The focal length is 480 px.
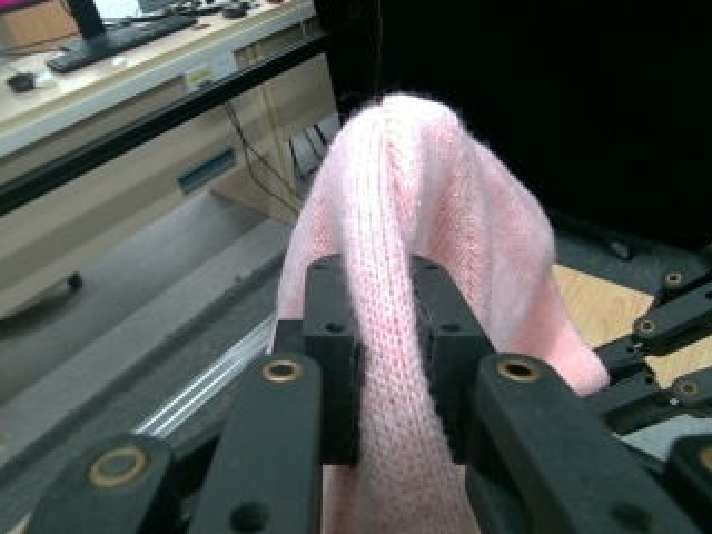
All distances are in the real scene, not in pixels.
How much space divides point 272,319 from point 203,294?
283 mm

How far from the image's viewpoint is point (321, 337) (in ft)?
0.265

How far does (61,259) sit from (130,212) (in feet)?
0.701

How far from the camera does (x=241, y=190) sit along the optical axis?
1.865 meters

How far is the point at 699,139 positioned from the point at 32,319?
197.2 cm

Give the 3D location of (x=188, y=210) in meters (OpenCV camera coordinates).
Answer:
(-0.702, -0.236, 1.967)

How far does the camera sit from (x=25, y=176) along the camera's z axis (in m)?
0.788

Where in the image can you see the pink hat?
[428, 223]

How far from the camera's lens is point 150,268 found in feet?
5.602

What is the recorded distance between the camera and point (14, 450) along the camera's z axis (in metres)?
1.201

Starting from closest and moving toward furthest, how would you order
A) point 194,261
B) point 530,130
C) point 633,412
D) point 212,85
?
point 633,412 → point 212,85 → point 530,130 → point 194,261

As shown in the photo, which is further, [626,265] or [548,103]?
[626,265]

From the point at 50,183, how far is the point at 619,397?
910mm

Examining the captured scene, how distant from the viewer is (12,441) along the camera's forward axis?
1224 mm

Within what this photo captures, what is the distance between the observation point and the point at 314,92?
1.649m

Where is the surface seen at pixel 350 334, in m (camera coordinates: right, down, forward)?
(-0.001, 0.011, 0.082)

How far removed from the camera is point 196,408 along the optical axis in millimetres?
1238

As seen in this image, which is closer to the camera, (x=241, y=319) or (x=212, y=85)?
(x=212, y=85)
